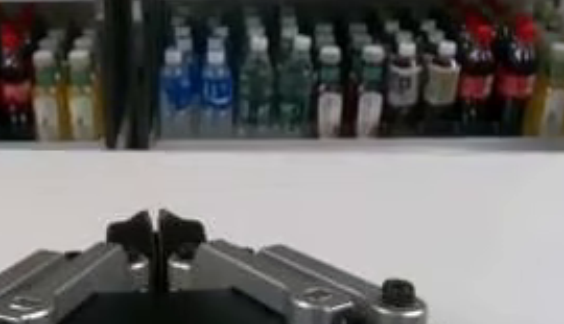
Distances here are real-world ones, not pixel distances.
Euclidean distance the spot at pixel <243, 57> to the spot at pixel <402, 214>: 89 cm
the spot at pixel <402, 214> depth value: 45 cm
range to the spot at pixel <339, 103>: 133 cm
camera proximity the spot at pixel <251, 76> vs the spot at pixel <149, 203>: the spot at pixel <149, 203>
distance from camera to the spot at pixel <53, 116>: 129 cm
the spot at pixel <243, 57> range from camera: 130 cm
